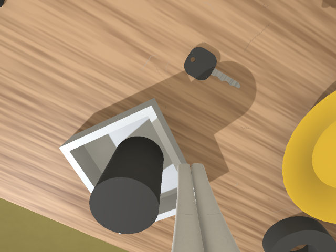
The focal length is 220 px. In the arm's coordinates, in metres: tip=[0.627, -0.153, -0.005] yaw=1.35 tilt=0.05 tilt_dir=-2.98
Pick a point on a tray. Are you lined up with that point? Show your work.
Tray: pixel (104, 147)
Going straight down, the gripper lands at: (184, 116)
Gap right in the image ≈ -0.076 m
Gap up in the image ≈ -0.030 m
Image right, in the arm's axes = (cos(yaw), sin(yaw)) = (cos(1.35), sin(1.35)) = (0.219, 0.976)
Image up, in the arm's axes = (-sin(yaw), cos(yaw)) = (-0.976, 0.219)
Move = gap right · image right + gap up · image up = -0.076 · (0.219, 0.976) + (-0.030) · (-0.976, 0.219) = (0.013, -0.081) m
Goal = tip + move = (0.627, -0.153) + (0.013, -0.081) = (0.640, -0.234) m
Length of the move = √(0.013² + (-0.081)²) = 0.082 m
Lined up (within 0.02 m)? 0.082 ≥ 0.02, so no
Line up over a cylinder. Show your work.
Cylinder: pixel (129, 187)
Going straight down, the gripper lands at: (184, 116)
Gap right in the image ≈ -0.038 m
Gap up in the image ≈ -0.026 m
Image right, in the arm's axes = (cos(yaw), sin(yaw)) = (cos(1.35), sin(1.35)) = (0.219, 0.976)
Image up, in the arm's axes = (-sin(yaw), cos(yaw)) = (-0.976, 0.219)
Move = gap right · image right + gap up · image up = -0.038 · (0.219, 0.976) + (-0.026) · (-0.976, 0.219) = (0.017, -0.043) m
Goal = tip + move = (0.627, -0.153) + (0.017, -0.043) = (0.644, -0.196) m
Length of the move = √(0.017² + (-0.043)²) = 0.046 m
Lined up before the move (within 0.02 m)? 0.046 ≥ 0.02, so no
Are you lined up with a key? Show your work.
Key: pixel (205, 66)
Going straight down, the gripper lands at: (184, 116)
Gap right in the image ≈ 0.018 m
Gap up in the image ≈ 0.044 m
Image right, in the arm's axes = (cos(yaw), sin(yaw)) = (cos(1.35), sin(1.35)) = (0.219, 0.976)
Image up, in the arm's axes = (-sin(yaw), cos(yaw)) = (-0.976, 0.219)
Move = gap right · image right + gap up · image up = 0.018 · (0.219, 0.976) + 0.044 · (-0.976, 0.219) = (-0.039, 0.027) m
Goal = tip + move = (0.627, -0.153) + (-0.039, 0.027) = (0.588, -0.126) m
Length of the move = √((-0.039)² + 0.027²) = 0.047 m
Lined up (within 0.02 m)? 0.047 ≥ 0.02, so no
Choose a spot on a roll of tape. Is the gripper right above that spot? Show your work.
Roll of tape: pixel (298, 235)
Going straight down, the gripper lands at: (184, 116)
Gap right in the image ≈ 0.116 m
Gap up in the image ≈ -0.120 m
Image right, in the arm's axes = (cos(yaw), sin(yaw)) = (cos(1.35), sin(1.35)) = (0.219, 0.976)
Image up, in the arm's axes = (-sin(yaw), cos(yaw)) = (-0.976, 0.219)
Move = gap right · image right + gap up · image up = 0.116 · (0.219, 0.976) + (-0.120) · (-0.976, 0.219) = (0.143, 0.087) m
Goal = tip + move = (0.627, -0.153) + (0.143, 0.087) = (0.770, -0.066) m
Length of the move = √(0.143² + 0.087²) = 0.167 m
Lined up (within 0.02 m)? 0.167 ≥ 0.02, so no
